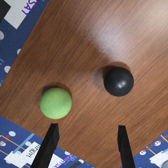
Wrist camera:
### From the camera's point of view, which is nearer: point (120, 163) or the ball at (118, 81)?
The ball at (118, 81)

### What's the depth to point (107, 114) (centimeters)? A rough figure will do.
33 cm

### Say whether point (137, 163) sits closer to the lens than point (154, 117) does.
No

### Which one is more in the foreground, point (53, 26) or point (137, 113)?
Point (53, 26)

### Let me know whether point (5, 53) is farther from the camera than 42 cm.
No

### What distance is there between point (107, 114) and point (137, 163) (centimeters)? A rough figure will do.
19 cm

